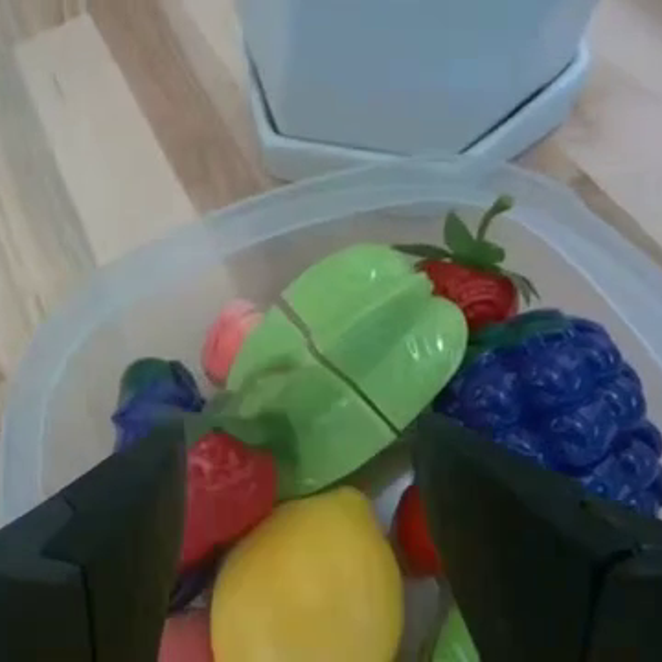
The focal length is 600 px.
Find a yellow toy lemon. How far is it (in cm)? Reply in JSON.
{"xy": [306, 607], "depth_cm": 12.2}
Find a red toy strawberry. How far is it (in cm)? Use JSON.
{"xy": [466, 273], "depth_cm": 16.4}
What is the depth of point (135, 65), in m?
0.284
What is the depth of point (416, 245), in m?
0.174
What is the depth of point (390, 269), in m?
0.157
